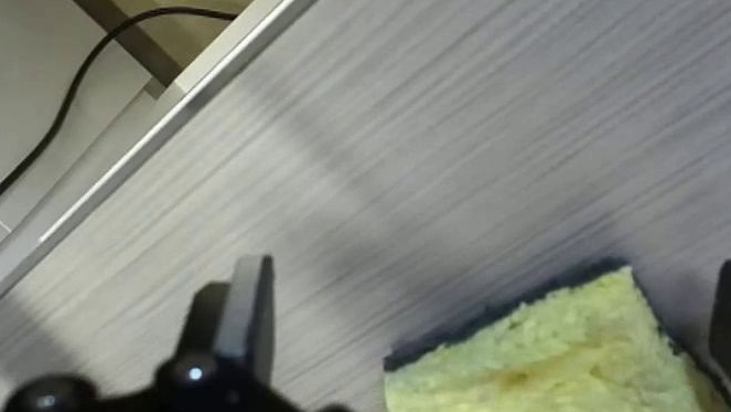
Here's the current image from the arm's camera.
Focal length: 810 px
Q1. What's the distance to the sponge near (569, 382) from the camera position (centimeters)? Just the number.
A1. 17.4

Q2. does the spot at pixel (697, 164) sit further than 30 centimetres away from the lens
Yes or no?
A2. no

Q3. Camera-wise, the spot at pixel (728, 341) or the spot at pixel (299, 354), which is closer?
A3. spot at pixel (728, 341)

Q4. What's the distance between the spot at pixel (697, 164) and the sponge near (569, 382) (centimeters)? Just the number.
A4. 5.2

